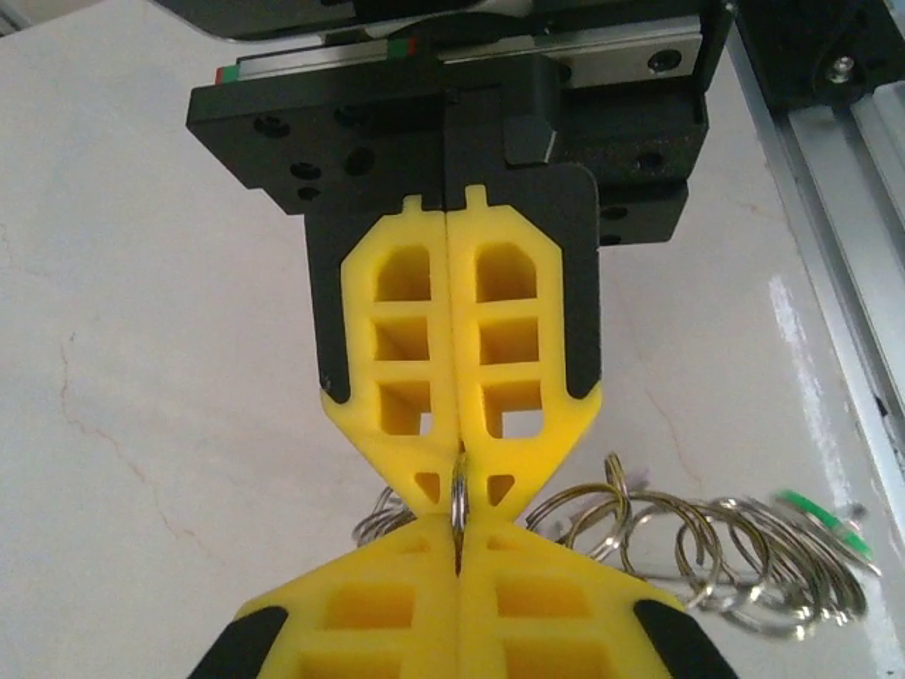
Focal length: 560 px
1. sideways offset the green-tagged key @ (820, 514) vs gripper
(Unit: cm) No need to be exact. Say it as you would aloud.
sixteen centimetres right
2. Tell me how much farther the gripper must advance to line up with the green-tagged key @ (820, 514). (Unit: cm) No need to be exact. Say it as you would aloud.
eleven centimetres
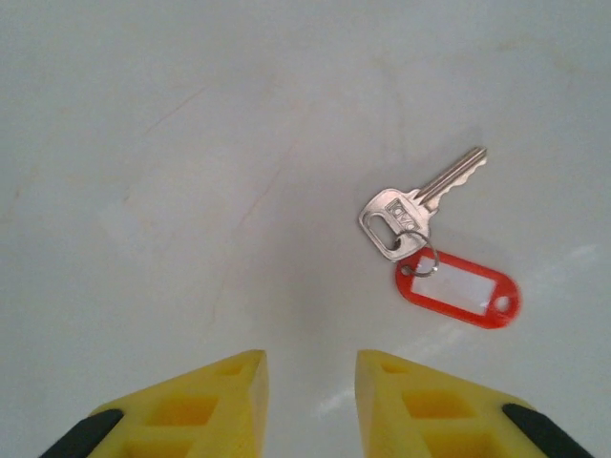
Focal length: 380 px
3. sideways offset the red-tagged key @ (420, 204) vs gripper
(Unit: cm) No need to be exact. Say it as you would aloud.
four centimetres right
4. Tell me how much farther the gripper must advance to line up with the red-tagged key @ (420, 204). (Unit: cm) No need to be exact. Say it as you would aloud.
six centimetres
